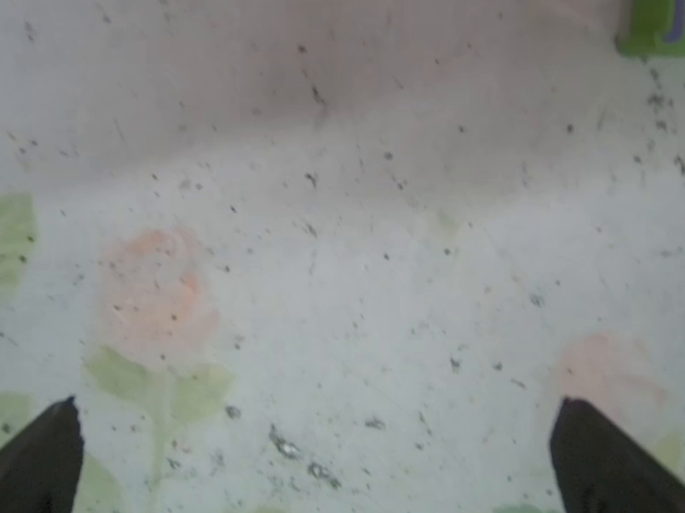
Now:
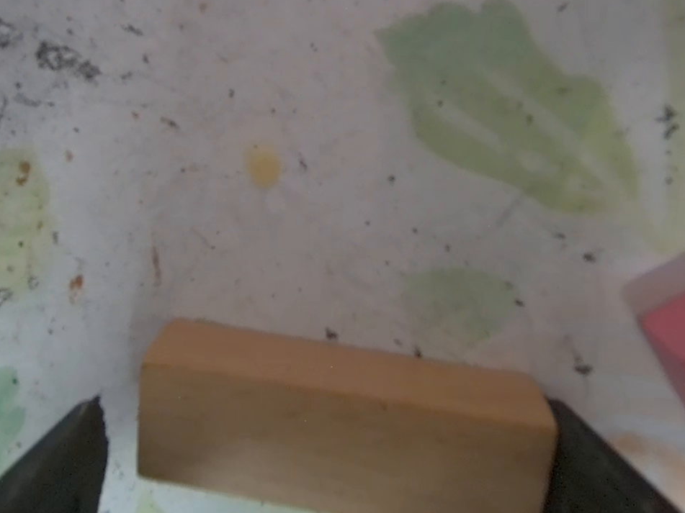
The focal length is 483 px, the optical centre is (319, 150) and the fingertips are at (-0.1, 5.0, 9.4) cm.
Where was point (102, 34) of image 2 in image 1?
[348, 468]
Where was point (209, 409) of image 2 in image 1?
out of view
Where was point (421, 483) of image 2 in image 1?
out of view
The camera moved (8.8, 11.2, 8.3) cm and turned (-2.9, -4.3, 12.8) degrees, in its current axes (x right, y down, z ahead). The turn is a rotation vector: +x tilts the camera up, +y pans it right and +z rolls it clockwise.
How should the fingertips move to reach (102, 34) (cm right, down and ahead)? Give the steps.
Match in image 1: (348, 468)
Lens distortion: small, but non-square pixels can throw off triangulation
Depth by eye ≈ 9.4 cm
Right of the camera ≈ -4.2 cm
Down from the camera ≈ -2.1 cm
From the fingertips = (right, down, depth) − fingertips = (-4.2, -2.1, 9.4) − (-0.1, 5.0, 9.4) = (-4.1, -7.1, 0.0) cm
Is that point where the fingertips would close? no
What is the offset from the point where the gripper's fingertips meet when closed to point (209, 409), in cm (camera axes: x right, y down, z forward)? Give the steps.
Match in image 1: out of view, so can't triangulate
Depth by eye ≈ 8.8 cm
Right of the camera ≈ -2.0 cm
Down from the camera ≈ 4.4 cm
From the fingertips = (right, down, depth) − fingertips = (-2.0, 4.4, 8.8) − (-0.1, 5.0, 9.4) = (-1.9, -0.6, -0.6) cm
Is that point where the fingertips would close? yes
